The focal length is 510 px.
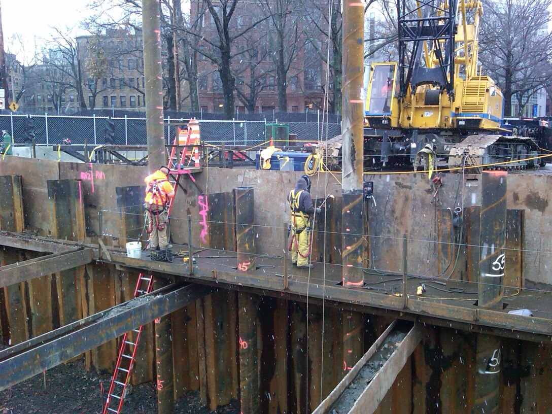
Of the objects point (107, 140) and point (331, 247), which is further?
point (107, 140)

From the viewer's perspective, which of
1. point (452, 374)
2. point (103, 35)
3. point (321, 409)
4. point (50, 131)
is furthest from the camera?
point (103, 35)

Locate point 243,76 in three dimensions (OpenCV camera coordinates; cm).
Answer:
(-335, -1339, 5253)

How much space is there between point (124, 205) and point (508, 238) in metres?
7.26

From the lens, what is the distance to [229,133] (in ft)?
86.4

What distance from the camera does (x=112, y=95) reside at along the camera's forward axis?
75.4 m

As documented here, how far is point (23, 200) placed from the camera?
13898 millimetres

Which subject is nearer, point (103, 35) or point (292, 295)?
point (292, 295)

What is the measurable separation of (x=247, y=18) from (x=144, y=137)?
2732 cm

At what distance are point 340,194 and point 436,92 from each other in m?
5.48

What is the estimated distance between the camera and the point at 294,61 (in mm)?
52594

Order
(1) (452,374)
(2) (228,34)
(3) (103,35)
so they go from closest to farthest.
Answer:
(1) (452,374) → (2) (228,34) → (3) (103,35)

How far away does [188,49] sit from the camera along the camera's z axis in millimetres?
39500

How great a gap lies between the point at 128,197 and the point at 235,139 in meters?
16.3

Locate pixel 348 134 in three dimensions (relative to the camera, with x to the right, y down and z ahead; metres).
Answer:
(1.00, -0.99, 7.05)

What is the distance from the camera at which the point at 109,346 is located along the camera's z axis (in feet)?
35.5

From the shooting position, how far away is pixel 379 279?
8203 millimetres

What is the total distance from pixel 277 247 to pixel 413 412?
4.02 meters

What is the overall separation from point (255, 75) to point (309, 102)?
22.1 ft

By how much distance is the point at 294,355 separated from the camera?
28.4ft

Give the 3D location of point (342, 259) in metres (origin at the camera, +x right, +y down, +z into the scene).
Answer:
(1.12, 0.88, 8.64)

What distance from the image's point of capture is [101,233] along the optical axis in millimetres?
9711

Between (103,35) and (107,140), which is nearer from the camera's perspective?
(107,140)
